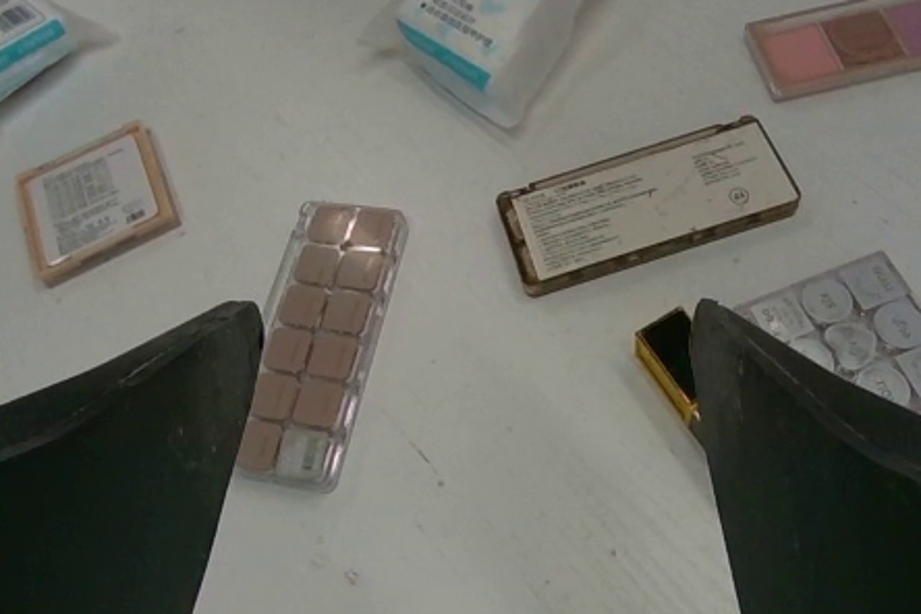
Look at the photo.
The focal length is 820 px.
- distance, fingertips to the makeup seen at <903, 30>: 34 centimeters.
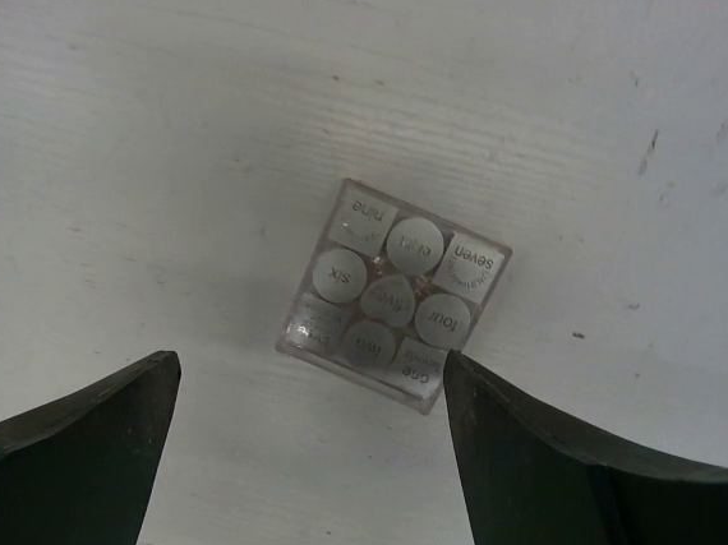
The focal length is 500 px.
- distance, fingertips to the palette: 5 centimeters.
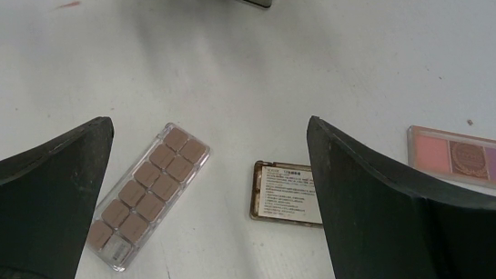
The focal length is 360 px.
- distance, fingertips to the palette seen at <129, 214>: 20 centimeters.
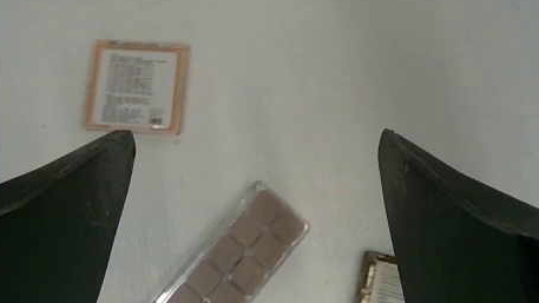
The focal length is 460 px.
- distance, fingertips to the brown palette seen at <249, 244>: 19 centimeters.
